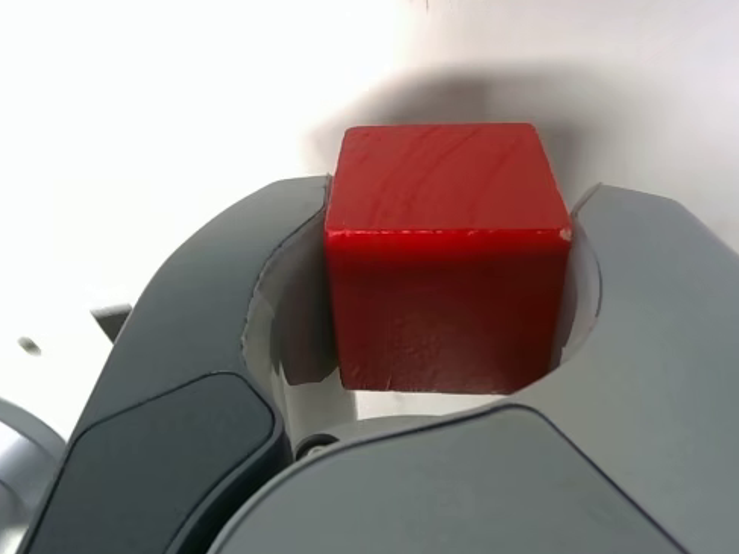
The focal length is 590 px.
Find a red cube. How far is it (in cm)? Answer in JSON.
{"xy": [448, 251], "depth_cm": 9.5}
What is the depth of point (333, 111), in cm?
18.6
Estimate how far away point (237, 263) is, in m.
0.10
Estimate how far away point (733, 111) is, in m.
0.17
